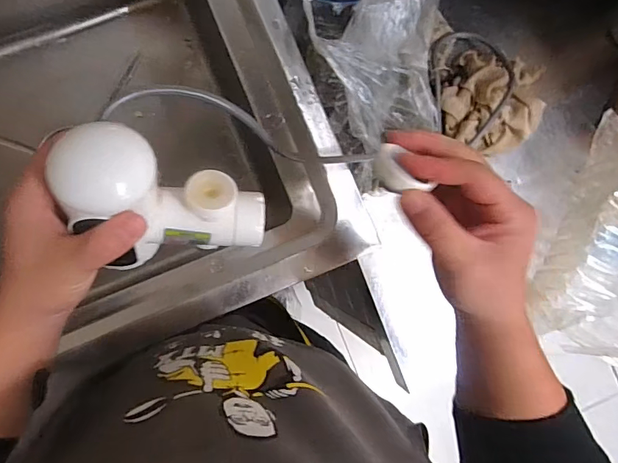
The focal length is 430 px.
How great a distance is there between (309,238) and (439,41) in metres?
0.33

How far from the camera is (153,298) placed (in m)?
0.46

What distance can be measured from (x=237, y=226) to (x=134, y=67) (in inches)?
17.49

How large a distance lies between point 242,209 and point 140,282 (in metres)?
0.20

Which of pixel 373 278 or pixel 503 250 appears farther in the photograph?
pixel 373 278

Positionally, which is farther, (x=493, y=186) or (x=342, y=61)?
(x=342, y=61)

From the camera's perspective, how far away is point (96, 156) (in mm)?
252

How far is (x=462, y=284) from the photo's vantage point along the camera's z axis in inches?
11.54

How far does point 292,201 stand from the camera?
48.2 cm

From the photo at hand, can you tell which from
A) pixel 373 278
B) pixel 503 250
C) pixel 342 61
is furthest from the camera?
pixel 373 278

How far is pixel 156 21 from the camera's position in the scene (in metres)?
0.62

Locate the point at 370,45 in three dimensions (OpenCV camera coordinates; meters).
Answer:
(0.068, -0.210, 0.484)

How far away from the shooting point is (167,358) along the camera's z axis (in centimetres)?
33.9

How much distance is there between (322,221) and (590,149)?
402 mm

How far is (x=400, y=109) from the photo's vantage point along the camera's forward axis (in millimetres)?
501

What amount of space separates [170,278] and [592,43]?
64.8 cm

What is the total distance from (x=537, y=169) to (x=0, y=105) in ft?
2.57

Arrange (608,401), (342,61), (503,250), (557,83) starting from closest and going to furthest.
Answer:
(503,250) < (342,61) < (557,83) < (608,401)

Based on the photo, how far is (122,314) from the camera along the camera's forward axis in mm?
446

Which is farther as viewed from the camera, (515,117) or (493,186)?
(515,117)

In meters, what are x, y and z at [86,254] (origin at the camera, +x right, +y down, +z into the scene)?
(-0.135, 0.014, 0.249)

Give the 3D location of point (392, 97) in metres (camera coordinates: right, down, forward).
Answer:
(0.094, -0.155, 0.499)

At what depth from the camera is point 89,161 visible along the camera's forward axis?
0.25 m
